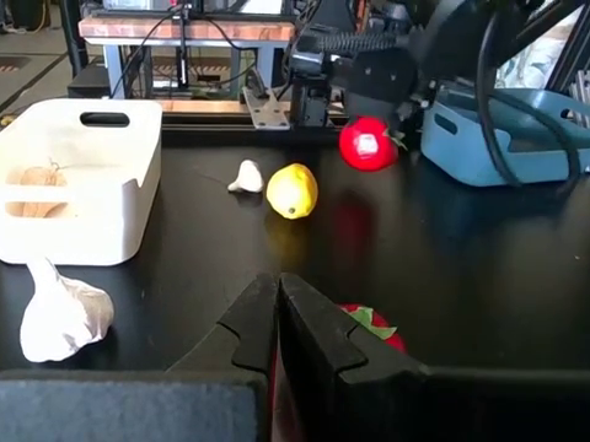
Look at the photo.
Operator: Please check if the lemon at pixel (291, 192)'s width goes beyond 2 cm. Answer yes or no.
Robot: yes
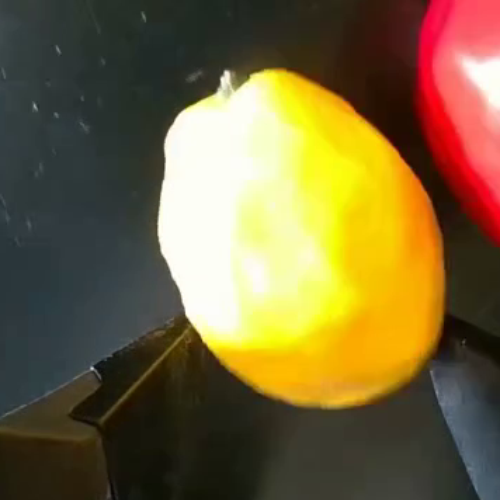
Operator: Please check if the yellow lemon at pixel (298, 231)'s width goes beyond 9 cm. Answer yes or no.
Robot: no
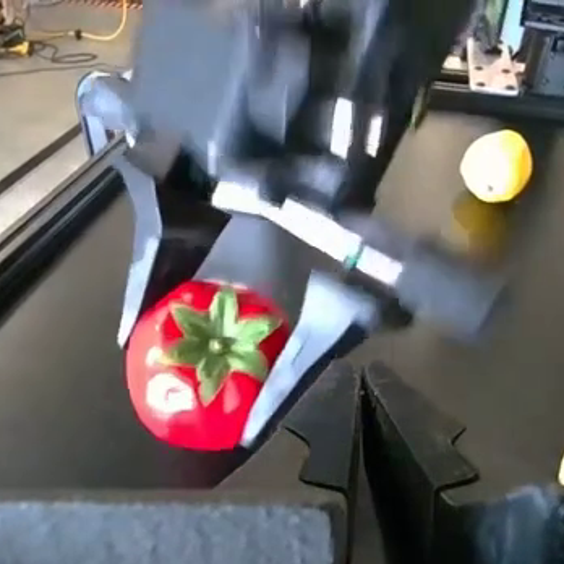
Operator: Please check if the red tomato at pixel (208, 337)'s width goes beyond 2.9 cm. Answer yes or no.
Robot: yes
